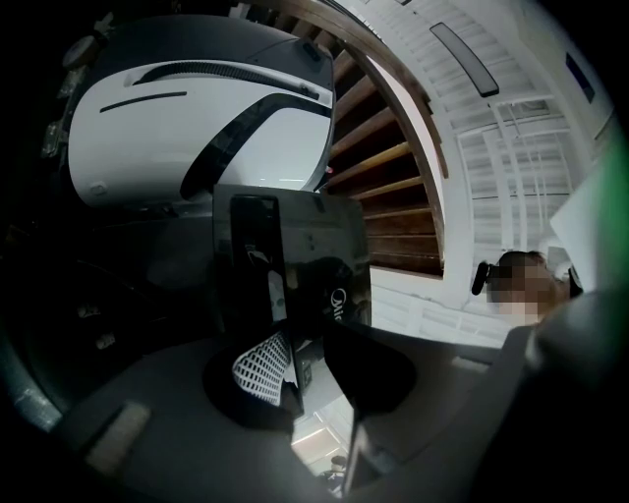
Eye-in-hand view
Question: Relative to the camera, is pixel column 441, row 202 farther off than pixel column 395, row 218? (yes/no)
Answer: no

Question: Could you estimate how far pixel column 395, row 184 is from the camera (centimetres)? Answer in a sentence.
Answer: The camera is separated from pixel column 395, row 184 by 116.0 cm.

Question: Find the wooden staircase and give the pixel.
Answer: column 383, row 167

